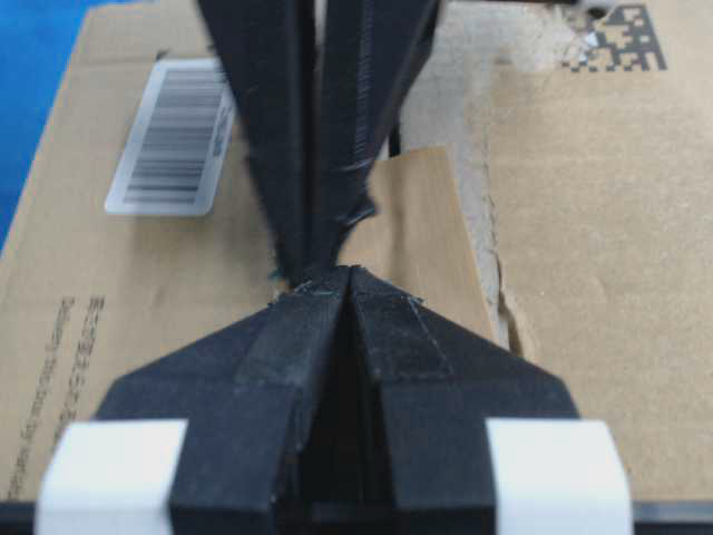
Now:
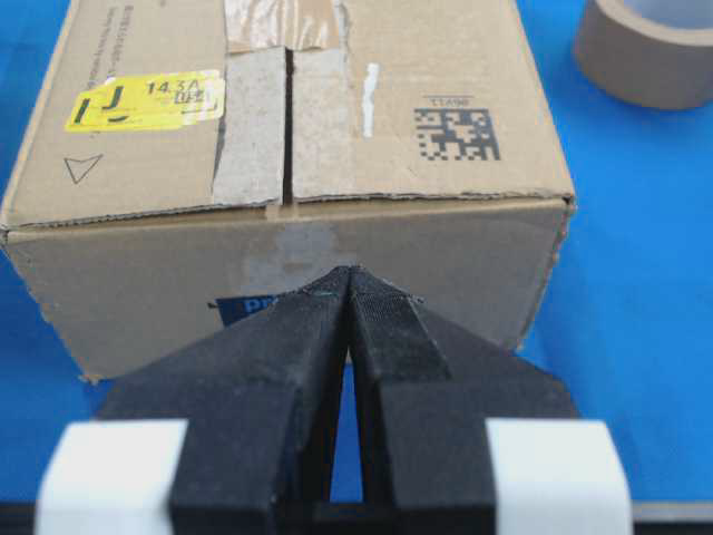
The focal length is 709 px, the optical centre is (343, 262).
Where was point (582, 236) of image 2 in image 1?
out of view
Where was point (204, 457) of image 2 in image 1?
on the gripper
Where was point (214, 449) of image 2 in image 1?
on the gripper
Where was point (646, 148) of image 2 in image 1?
out of view
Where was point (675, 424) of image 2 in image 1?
out of view
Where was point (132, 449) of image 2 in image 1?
on the gripper
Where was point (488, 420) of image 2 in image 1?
on the gripper
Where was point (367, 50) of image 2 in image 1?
hidden
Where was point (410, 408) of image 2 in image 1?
on the gripper
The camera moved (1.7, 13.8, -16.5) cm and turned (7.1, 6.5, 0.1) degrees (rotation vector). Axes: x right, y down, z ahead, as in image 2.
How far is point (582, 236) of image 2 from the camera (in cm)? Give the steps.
In image 1: out of view, so can't triangulate
Estimated depth ≈ 37.8 cm
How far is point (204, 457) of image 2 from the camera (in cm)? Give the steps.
In image 1: it moves with the camera, so can't triangulate
Estimated depth ≈ 6.5 cm
